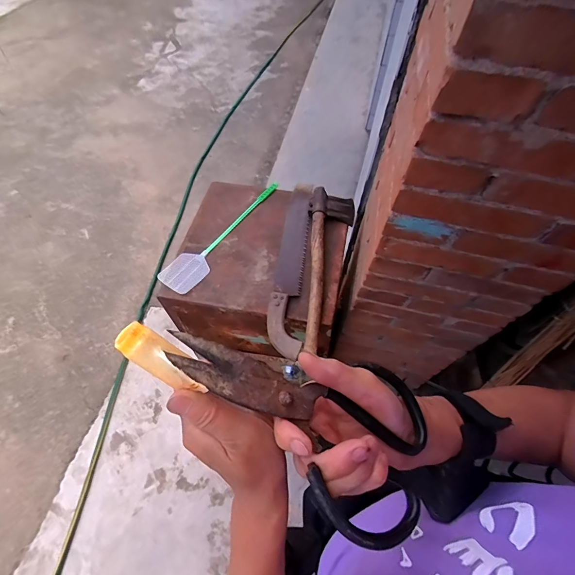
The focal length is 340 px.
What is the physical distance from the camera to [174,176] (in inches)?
80.34

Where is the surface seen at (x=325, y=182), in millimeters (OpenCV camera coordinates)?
(215, -600, 1927)

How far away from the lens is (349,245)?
4.050 feet

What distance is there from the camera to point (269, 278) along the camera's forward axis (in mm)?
856

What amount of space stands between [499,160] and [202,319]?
71.9cm

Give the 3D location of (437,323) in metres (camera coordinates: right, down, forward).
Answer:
(0.390, 0.094, 0.877)

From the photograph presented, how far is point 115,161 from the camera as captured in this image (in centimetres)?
212.5

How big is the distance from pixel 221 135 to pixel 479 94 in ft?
7.12

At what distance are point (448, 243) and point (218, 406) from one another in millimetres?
545

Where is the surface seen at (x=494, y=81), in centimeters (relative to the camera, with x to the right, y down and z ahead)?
(23.1, -22.9, 37.6)

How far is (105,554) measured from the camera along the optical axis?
1180 mm

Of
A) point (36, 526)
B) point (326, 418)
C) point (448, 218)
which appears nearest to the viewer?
point (326, 418)

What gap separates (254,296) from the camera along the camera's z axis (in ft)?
2.73

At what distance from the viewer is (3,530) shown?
1.16m

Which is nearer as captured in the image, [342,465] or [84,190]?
[342,465]

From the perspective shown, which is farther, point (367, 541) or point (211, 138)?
point (211, 138)

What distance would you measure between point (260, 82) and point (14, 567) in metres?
2.89

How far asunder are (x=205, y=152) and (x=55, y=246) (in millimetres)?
1012

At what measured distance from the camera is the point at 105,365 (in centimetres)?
147.7

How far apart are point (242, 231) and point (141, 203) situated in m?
1.25

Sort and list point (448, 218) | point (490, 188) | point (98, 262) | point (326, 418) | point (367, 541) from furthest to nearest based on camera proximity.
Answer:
point (98, 262)
point (448, 218)
point (490, 188)
point (326, 418)
point (367, 541)

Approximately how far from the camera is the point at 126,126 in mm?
2249
